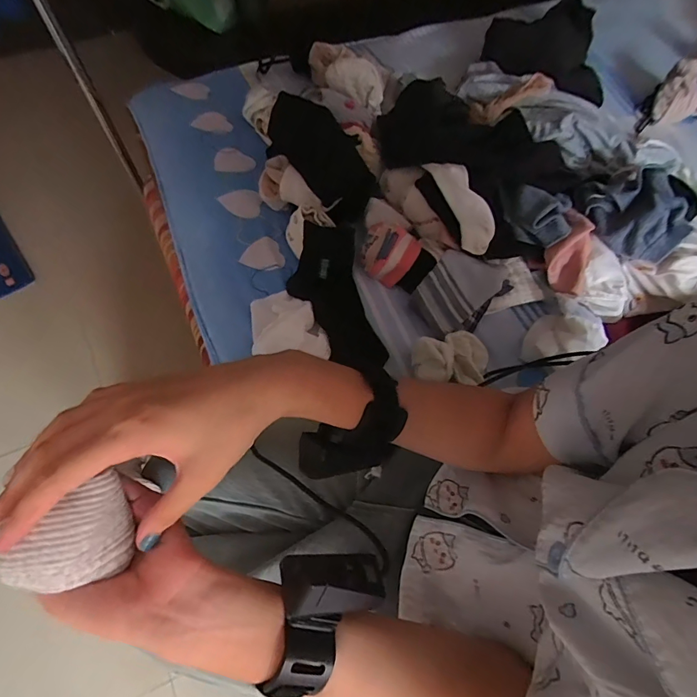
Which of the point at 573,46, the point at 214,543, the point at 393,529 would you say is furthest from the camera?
the point at 573,46

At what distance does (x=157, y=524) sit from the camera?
0.249 m

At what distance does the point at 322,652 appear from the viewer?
259mm

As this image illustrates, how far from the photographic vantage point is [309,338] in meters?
0.523

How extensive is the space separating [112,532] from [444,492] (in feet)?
0.895

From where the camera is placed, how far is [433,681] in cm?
27.8

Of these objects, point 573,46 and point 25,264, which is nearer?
point 573,46

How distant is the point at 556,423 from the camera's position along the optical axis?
12.00 inches

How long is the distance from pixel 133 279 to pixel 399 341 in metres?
1.063

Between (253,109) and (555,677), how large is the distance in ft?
2.546

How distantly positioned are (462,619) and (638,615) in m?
0.210

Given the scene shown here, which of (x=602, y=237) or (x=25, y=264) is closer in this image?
(x=602, y=237)

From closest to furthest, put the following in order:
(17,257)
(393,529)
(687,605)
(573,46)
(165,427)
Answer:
1. (687,605)
2. (165,427)
3. (393,529)
4. (573,46)
5. (17,257)

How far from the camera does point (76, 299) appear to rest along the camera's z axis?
124.8 centimetres

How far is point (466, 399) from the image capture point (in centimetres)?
35.6

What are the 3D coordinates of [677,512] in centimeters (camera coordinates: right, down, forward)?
(14.0, 7.0, 17.8)

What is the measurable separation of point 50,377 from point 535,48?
4.681 feet

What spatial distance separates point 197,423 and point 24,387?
1.215 metres

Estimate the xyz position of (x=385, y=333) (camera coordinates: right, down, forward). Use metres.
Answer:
(0.050, -0.020, 0.565)

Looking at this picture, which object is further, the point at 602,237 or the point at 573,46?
the point at 573,46

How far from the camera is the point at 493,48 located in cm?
78.8

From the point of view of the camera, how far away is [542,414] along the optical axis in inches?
12.27

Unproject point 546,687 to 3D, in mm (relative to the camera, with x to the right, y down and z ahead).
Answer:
(108, 185, 228)
